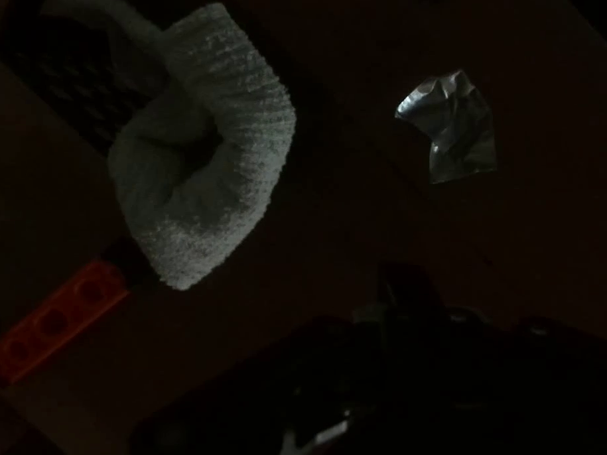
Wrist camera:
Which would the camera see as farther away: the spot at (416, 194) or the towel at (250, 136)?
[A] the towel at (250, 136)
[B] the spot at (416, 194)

[B] the spot at (416, 194)

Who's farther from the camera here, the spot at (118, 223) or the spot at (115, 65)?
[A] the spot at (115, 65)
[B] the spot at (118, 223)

[B] the spot at (118, 223)

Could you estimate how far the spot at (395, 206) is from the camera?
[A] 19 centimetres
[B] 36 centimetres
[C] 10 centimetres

[B] 36 centimetres

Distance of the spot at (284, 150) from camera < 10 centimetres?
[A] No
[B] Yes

[A] No

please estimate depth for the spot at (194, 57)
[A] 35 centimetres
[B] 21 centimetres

[B] 21 centimetres

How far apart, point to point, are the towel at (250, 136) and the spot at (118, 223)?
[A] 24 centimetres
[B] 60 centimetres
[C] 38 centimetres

[A] 24 centimetres

